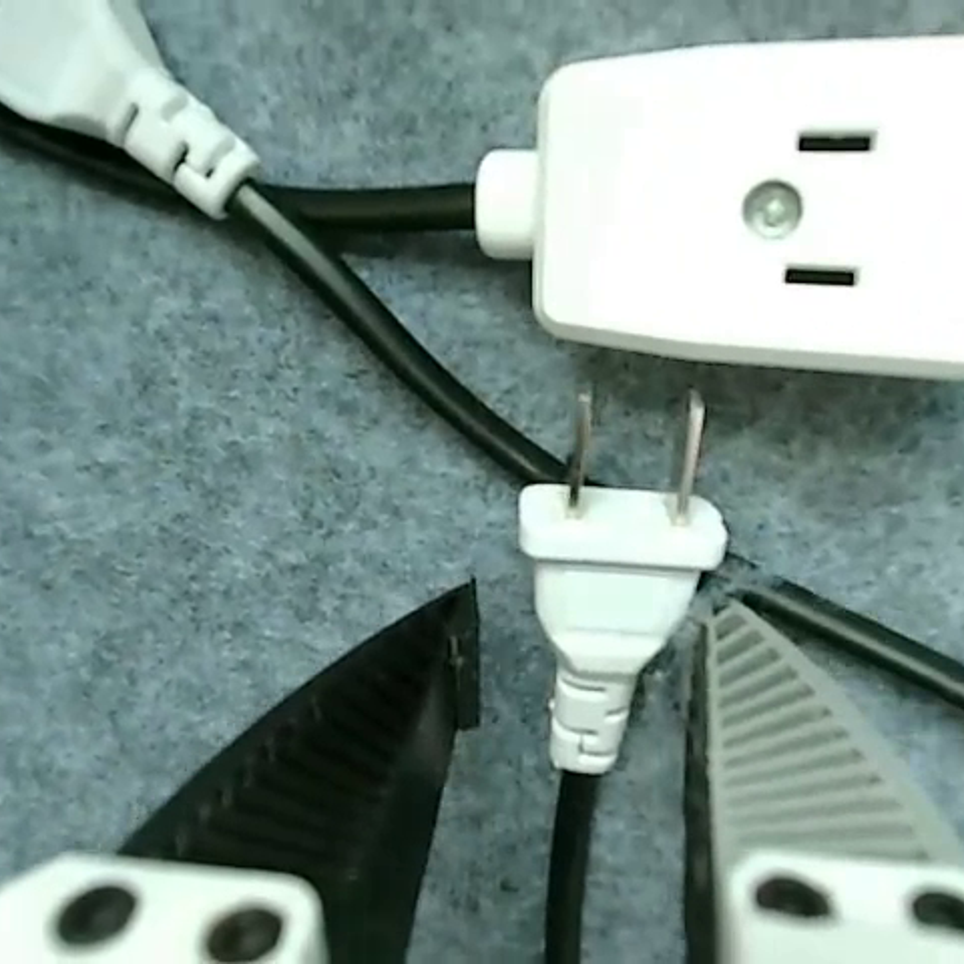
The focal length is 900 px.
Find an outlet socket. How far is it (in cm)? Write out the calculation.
Position in the image: (796, 201)
Edges: (782, 43), (782, 364)
Size in the image = 364 - 43 = 321 px
True size ≈ 3.6 cm
Distance from the camera = focal length × true size / size in the image = 900 × 3.6 / 321 = 10.1 cm
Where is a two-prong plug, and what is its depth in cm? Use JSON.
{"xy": [619, 553], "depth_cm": 12.4}
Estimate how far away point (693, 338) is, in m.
0.11
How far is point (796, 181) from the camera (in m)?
0.10
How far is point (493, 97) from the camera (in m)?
0.13
